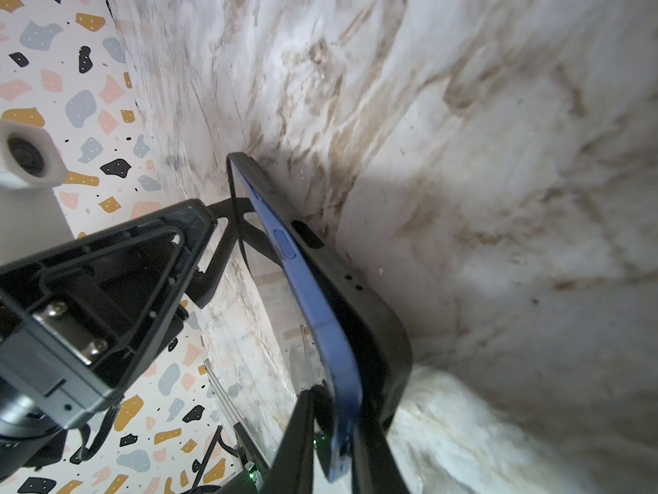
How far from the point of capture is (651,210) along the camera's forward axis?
0.048 m

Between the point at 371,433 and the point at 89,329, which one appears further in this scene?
the point at 89,329

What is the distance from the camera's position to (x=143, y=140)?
53.7cm

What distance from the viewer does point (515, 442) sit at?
0.260ft

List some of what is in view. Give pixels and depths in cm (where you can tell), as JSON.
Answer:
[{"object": "blue phone", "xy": [316, 308], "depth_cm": 7.9}, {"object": "black case", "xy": [371, 325]}]

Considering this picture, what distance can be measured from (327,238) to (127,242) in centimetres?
8.6

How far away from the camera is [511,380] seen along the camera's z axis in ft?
0.248

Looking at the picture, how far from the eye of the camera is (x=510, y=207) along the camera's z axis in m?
0.065

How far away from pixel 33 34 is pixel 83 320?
0.594m

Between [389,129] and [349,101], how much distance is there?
0.021 meters

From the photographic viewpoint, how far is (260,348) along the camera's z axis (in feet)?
0.836

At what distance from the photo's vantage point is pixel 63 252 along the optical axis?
113 millimetres

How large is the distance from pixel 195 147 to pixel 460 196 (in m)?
0.259

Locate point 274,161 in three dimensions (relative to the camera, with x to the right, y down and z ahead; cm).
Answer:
(-2.9, -4.3, 15.0)

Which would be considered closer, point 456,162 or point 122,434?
point 456,162

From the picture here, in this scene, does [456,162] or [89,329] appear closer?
[456,162]

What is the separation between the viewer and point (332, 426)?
75mm

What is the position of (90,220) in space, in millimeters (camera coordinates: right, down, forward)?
(-423, -44, 501)
